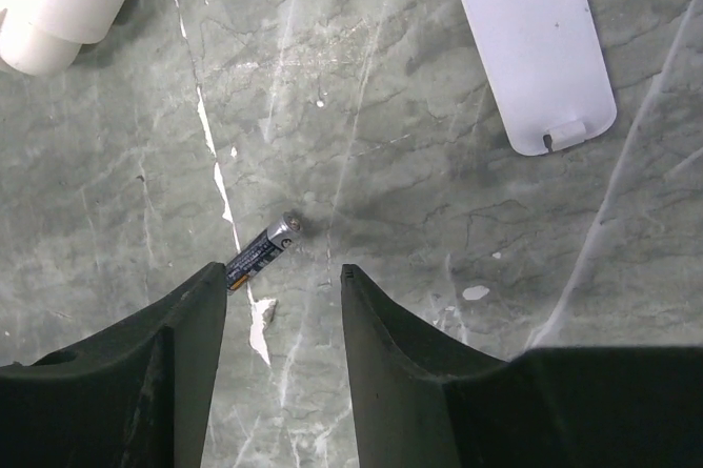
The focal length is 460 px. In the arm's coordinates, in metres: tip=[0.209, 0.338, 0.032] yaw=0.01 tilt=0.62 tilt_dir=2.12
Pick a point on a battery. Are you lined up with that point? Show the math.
Battery: pixel (279, 236)
Where the gripper would land if it went straight down: (303, 245)
Offset right in the image ≈ -0.005 m
Offset up in the image ≈ 0.007 m
Image right, in the arm's axes = (cos(yaw), sin(yaw)) = (cos(0.01), sin(0.01)) = (1.000, 0.010)
Image up, in the arm's axes = (-sin(yaw), cos(yaw)) = (-0.010, 1.000)
Move = offset right × image right + offset up × image up = -0.005 × (1.000, 0.010) + 0.007 × (-0.010, 1.000) = (-0.005, 0.007) m
Target = tip + move = (0.209, 0.338) + (-0.005, 0.007) = (0.204, 0.345) m
Length of the move = √((-0.005)² + 0.007²) = 0.009 m
Lined up (within 0.02 m)? 0.009 < 0.02, so yes
